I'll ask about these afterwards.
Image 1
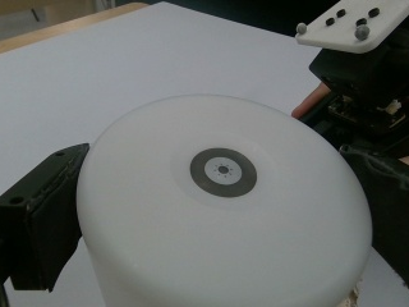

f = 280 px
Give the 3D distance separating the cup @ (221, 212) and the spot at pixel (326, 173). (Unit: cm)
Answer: 3.4cm
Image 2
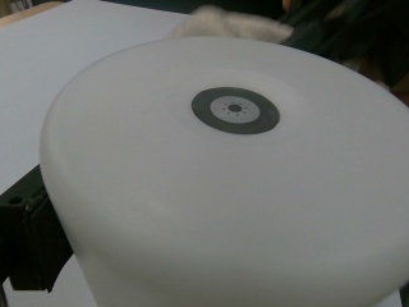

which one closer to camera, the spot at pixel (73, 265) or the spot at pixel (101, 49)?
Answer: the spot at pixel (73, 265)
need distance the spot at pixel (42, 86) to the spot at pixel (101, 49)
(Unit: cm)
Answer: 10.5cm
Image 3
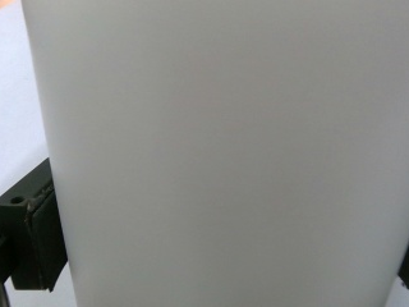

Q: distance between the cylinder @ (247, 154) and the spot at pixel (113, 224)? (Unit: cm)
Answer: 3.3cm
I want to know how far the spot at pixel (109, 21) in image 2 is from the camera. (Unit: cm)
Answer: 43.0cm
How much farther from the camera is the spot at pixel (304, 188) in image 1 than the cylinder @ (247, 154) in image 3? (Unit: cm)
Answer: 2.5cm
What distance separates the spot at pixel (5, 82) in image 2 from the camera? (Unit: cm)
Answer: 28.1cm
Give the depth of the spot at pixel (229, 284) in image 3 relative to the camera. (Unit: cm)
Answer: 6.3cm
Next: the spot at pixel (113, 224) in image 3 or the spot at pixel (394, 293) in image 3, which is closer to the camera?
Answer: the spot at pixel (113, 224) in image 3
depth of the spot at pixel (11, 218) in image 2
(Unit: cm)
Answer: 6.5cm
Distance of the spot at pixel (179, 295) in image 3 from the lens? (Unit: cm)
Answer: 6.5cm
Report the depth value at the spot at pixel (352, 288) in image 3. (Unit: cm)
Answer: 6.5cm
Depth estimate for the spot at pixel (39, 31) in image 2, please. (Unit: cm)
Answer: 38.3cm
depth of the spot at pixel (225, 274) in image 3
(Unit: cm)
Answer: 6.2cm
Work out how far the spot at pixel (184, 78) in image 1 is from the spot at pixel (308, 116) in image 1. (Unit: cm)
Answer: 20.4cm
